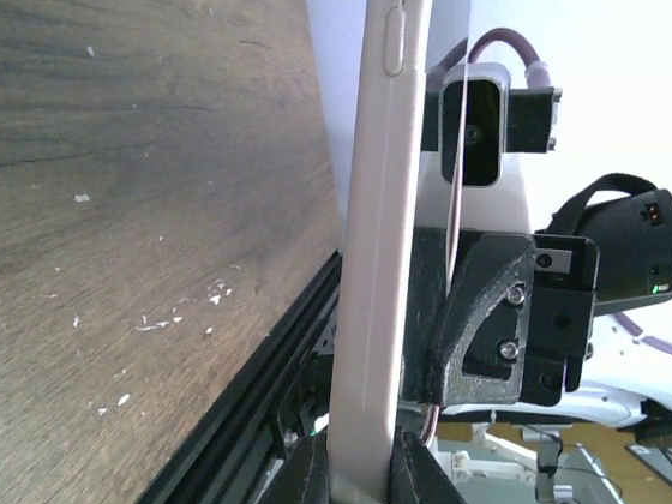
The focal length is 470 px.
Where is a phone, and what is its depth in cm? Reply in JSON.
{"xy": [393, 70], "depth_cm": 8.4}
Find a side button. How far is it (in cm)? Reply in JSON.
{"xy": [395, 19], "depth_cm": 8.4}
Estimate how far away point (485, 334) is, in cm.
17.8
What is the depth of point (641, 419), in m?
0.449
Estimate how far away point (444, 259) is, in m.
0.129
